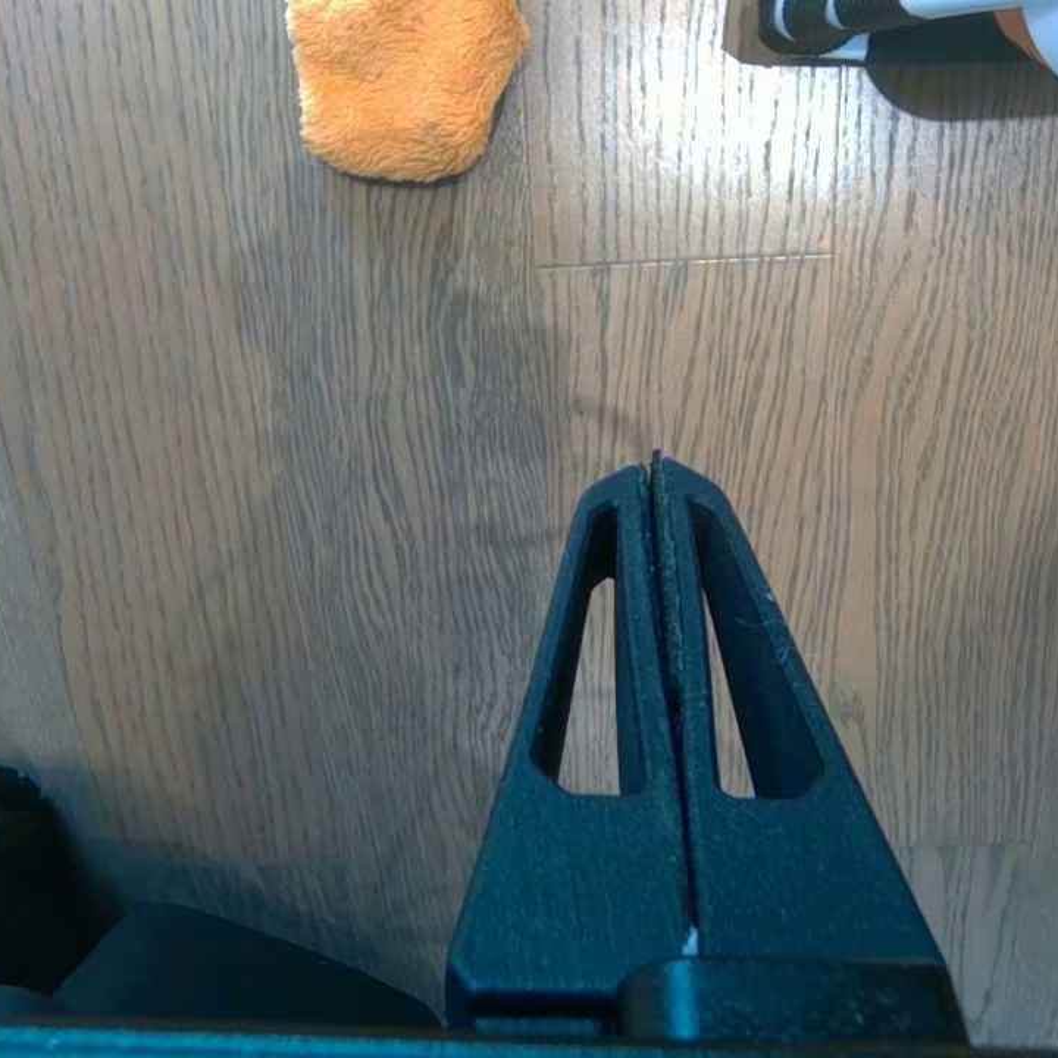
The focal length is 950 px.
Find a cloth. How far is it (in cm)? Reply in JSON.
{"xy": [406, 81], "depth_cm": 35.7}
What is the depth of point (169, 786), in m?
0.502
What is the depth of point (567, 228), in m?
0.404
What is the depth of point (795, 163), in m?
0.395
